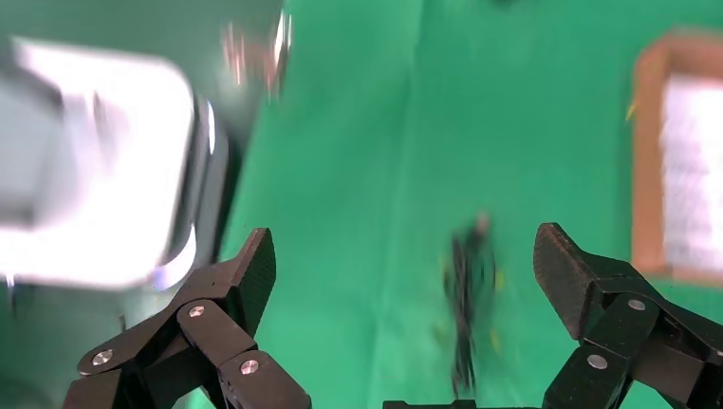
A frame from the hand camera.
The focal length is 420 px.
The camera sees the spot at pixel column 465, row 316 at a depth of 38.4 centimetres.
The z-distance from the camera to the spot at pixel column 646, row 189 is 39.8 centimetres.
Between the spot at pixel column 408, row 337 and the spot at pixel column 625, row 61, the more distant from the lens is the spot at pixel column 625, row 61.
The depth of the spot at pixel column 330, row 203 is 39.4 centimetres.
The distance between the camera and the spot at pixel column 434, row 220 comes out to 39.6 centimetres.
From the viewpoint of this photo, the spot at pixel column 398, row 204 is 39.6 centimetres away.
The 3D distance between the spot at pixel column 646, row 189 and the spot at pixel column 408, row 337 comes to 27.7 centimetres.
